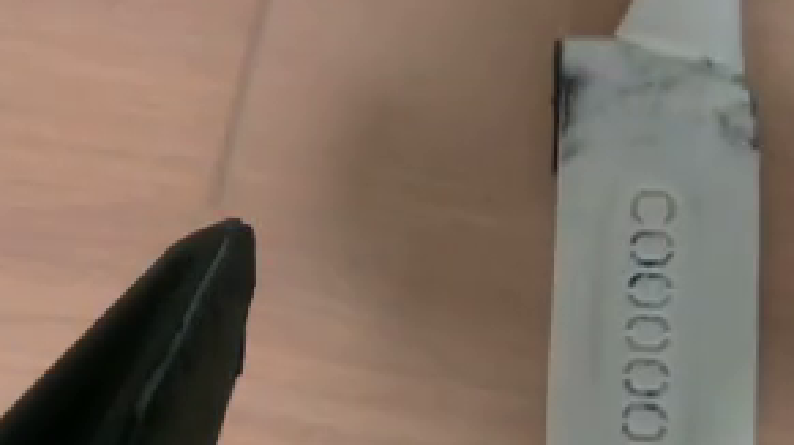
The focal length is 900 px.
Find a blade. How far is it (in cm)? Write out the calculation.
Location: (658, 402)
Edges: (555, 252), (760, 258)
Span in the image = √((760 − 555)² + (258 − 252)²) = 205 px
Physical span ≈ 4.5 cm
Depth = focal length × physical span ÷ span in the image = 900 × 4.5 ÷ 205 = 19.8 cm
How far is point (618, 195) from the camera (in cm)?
20.2
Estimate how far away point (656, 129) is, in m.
0.204
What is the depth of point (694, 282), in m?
0.198
